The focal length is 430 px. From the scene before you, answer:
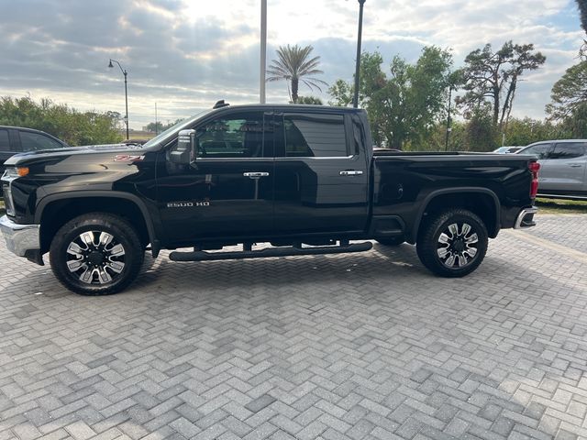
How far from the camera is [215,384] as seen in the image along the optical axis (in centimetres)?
315

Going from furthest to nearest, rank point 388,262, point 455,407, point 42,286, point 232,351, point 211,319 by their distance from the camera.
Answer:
point 388,262, point 42,286, point 211,319, point 232,351, point 455,407

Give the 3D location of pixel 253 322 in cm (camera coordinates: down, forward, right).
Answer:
(101, 426, -40)

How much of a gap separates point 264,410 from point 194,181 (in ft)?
8.95

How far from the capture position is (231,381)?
3193mm

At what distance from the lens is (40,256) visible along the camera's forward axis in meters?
4.74

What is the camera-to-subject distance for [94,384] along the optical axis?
3.14 meters

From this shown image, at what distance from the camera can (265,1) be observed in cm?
1278

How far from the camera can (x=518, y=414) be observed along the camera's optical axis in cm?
284

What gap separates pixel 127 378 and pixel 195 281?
2.29 m

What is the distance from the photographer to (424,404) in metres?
2.94

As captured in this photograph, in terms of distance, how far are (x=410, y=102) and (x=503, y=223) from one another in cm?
3640

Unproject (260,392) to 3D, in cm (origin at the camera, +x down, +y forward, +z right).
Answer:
(123, 305, -24)

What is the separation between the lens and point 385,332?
4.06 m

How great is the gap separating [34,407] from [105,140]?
40.2 meters

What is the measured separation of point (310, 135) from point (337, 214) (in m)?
1.01

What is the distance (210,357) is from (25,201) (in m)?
2.77

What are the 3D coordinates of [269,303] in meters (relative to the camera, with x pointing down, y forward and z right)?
(0.93, 4.75, -0.27)

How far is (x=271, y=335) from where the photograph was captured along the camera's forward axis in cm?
396

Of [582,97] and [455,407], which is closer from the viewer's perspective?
[455,407]

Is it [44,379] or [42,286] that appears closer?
[44,379]

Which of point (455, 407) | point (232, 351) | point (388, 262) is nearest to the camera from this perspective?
point (455, 407)

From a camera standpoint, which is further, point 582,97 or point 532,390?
point 582,97
